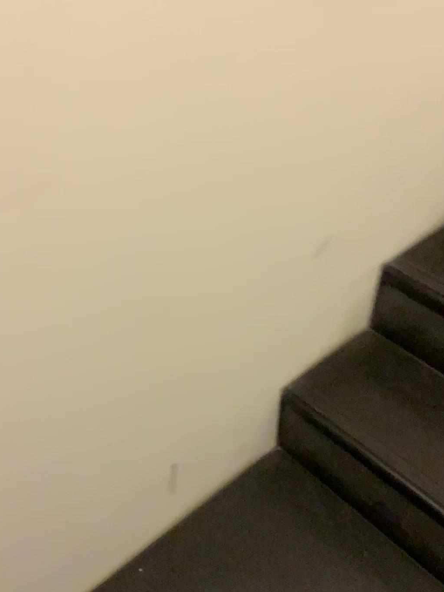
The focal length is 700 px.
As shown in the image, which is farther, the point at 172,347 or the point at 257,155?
the point at 172,347

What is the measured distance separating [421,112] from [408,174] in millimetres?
125

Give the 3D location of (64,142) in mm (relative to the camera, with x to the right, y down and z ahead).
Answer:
(-161, -157, 724)

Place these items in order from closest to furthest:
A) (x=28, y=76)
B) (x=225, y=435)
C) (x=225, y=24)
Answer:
(x=28, y=76) < (x=225, y=24) < (x=225, y=435)

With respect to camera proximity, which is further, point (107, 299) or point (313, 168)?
point (313, 168)

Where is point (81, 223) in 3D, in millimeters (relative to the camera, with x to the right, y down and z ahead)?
(-159, -81, 794)

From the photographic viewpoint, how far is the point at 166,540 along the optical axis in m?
1.31

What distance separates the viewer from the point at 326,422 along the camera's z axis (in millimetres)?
1330

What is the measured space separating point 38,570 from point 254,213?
0.65 metres

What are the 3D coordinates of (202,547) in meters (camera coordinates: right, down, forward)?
(-0.04, 0.47, 1.31)

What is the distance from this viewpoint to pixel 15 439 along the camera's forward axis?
2.95 feet

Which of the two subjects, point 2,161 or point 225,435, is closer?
point 2,161

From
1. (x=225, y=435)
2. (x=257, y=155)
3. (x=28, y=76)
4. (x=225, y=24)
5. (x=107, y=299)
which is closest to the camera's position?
(x=28, y=76)

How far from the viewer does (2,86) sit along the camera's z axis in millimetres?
645

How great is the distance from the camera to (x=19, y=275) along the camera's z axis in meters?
0.77

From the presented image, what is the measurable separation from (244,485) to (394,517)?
304 mm

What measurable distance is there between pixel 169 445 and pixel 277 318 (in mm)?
288

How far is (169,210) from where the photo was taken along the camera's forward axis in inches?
35.1

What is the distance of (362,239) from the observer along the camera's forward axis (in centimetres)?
132

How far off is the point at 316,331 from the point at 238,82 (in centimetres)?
62

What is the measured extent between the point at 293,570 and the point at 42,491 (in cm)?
53

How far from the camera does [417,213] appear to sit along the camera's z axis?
1.44m

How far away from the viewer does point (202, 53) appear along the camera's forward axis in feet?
2.60
